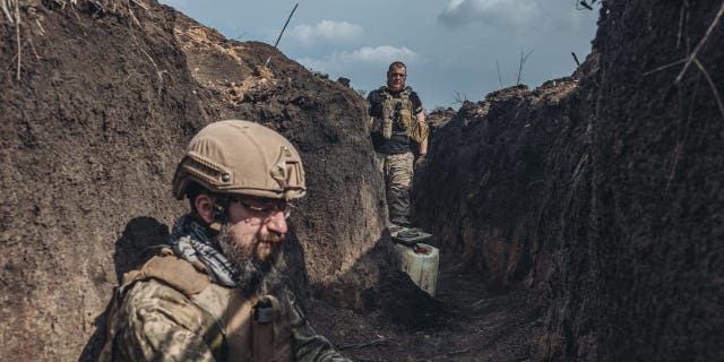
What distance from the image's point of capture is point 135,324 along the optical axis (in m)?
2.31

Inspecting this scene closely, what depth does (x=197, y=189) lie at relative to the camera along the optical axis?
9.42ft

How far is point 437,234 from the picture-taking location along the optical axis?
1304cm

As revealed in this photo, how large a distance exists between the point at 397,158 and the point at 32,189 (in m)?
6.15

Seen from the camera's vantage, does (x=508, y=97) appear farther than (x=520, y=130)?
Yes

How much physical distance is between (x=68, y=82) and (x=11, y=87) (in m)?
0.37

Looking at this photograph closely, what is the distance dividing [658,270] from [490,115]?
37.1 ft

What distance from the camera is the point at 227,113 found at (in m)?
6.42

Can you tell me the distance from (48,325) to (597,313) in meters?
2.65

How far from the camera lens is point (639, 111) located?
2305mm

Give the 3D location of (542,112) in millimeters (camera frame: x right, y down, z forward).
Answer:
(3054, -1159, 9953)

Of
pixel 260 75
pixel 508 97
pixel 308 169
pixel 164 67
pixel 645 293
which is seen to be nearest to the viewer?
pixel 645 293

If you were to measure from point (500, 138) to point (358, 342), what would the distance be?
6.56 meters

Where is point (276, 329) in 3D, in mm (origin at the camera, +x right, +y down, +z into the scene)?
(-417, 725, 2867)

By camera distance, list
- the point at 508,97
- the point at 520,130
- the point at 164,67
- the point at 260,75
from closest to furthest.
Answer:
the point at 164,67, the point at 260,75, the point at 520,130, the point at 508,97

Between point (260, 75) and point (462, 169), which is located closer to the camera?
point (260, 75)

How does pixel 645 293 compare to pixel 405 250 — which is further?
pixel 405 250

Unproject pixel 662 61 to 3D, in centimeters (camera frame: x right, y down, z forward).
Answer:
(111, -44, 217)

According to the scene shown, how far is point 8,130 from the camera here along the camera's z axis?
292 cm

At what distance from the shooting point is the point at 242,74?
845 centimetres

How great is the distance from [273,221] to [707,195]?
1.79 m

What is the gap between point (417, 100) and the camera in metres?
8.90

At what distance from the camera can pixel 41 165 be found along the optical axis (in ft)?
10.0
